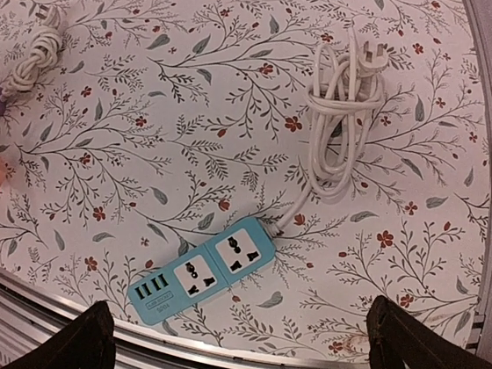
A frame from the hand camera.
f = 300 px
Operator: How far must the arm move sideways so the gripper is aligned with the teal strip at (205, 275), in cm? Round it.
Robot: 3 cm left
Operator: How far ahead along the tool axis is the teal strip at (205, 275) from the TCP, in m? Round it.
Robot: ~0.14 m
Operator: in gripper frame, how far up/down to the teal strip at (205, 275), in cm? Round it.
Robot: 12 cm down
